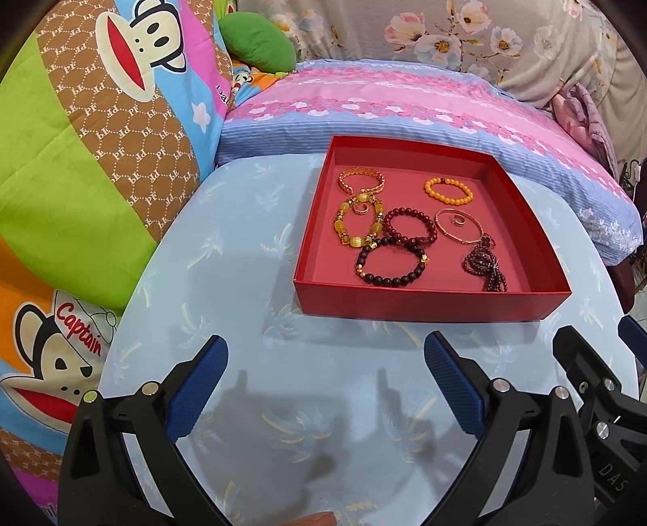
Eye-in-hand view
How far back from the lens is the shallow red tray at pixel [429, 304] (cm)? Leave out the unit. 16.6
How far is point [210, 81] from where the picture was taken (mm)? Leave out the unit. 360
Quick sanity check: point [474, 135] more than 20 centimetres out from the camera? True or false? True.
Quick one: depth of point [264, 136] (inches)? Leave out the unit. 16.1
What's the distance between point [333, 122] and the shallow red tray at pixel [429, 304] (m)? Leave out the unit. 0.353
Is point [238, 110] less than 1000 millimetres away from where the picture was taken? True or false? True.
